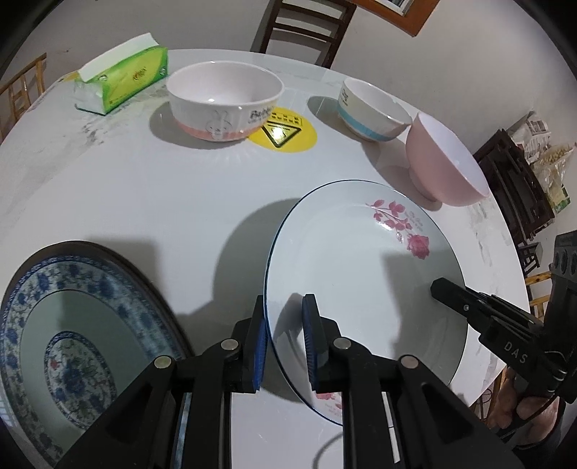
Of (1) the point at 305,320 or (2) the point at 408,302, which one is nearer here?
(1) the point at 305,320

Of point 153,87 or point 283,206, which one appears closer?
point 283,206

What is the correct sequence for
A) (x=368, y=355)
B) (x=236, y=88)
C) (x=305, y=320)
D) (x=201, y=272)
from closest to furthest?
(x=368, y=355)
(x=305, y=320)
(x=201, y=272)
(x=236, y=88)

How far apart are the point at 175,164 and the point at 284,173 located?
0.107 meters

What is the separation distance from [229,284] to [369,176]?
207 millimetres

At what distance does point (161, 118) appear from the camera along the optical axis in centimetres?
20.0

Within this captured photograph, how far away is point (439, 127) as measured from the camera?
24.2 centimetres

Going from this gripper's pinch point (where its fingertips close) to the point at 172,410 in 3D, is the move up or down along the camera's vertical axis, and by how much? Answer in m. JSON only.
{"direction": "down", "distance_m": 0.019}

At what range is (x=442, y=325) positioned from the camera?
0.468 ft

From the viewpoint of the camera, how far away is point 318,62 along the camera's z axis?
77.8 centimetres

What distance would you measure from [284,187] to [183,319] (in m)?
0.141

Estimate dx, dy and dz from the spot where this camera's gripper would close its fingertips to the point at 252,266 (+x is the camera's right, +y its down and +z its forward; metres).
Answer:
(-0.025, -0.019, 0.031)

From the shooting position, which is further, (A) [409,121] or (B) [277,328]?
(A) [409,121]

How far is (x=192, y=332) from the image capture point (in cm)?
12.9

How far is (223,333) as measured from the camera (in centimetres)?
13.5

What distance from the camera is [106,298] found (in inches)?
4.01

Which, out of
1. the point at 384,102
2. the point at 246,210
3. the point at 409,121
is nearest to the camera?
the point at 246,210

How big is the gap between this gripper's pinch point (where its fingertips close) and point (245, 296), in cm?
3.6

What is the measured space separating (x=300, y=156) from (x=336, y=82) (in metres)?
0.306

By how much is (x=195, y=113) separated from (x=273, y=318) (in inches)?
6.30

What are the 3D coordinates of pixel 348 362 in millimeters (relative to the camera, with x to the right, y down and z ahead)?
(21, 40, 66)

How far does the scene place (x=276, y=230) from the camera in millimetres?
180

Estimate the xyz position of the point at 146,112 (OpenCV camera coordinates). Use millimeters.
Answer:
(-176, -166, 200)

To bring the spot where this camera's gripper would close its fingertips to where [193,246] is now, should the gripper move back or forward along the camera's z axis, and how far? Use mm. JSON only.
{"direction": "forward", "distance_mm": 23}

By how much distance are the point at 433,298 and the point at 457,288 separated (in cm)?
2.7

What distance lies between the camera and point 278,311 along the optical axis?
11.2cm

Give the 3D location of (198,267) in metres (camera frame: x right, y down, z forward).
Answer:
(-0.064, 0.016, 0.149)
